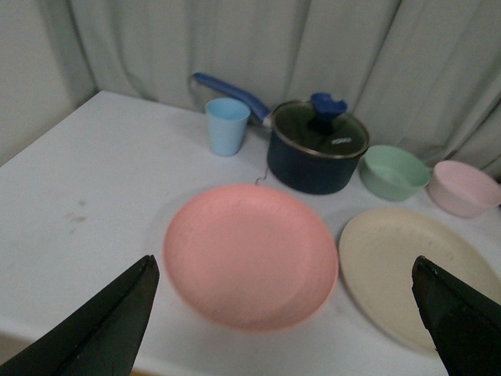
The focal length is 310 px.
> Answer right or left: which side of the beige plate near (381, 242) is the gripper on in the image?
Left
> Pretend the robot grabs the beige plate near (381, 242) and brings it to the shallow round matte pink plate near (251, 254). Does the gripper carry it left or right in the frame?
Left
